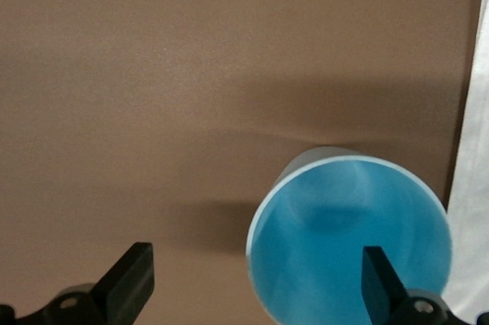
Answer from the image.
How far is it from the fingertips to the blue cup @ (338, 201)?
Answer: 6.8 centimetres.
